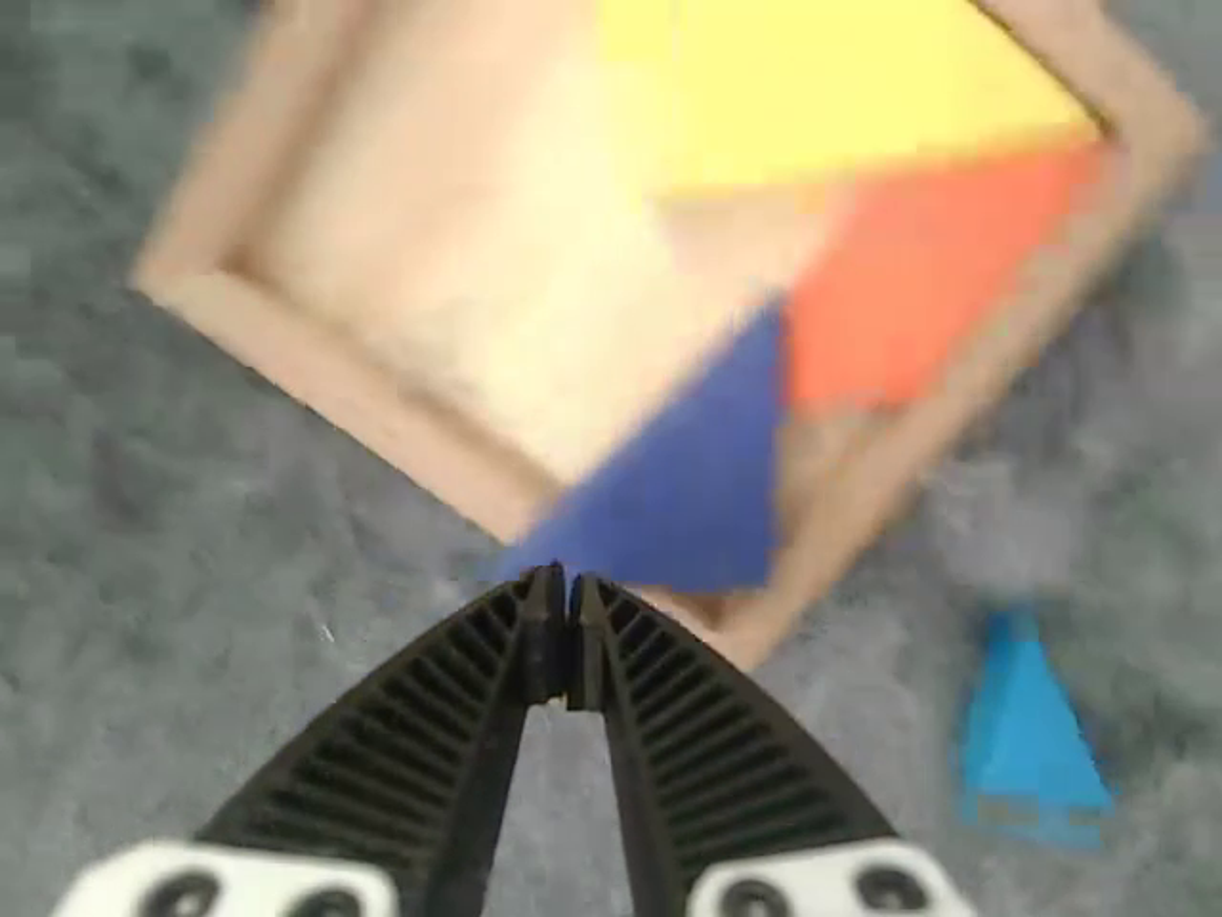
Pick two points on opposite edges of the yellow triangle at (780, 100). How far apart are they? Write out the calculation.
Actual size ≈ 7.1 cm
Opposite edges: (615, 100), (1075, 100)
Size in pixels = 1075 - 615 = 460 px
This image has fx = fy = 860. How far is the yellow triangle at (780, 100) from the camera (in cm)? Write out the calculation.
Depth = focal length * actual size / size in pixels = 860 * 7.1 / 460 = 13.3 cm
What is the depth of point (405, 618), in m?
0.164
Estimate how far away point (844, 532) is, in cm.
15.2
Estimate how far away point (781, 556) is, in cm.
15.3
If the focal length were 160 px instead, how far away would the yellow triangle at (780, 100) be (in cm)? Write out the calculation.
Depth = focal length * actual size / size in pixels = 160 * 7.1 / 460 = 2.5 cm
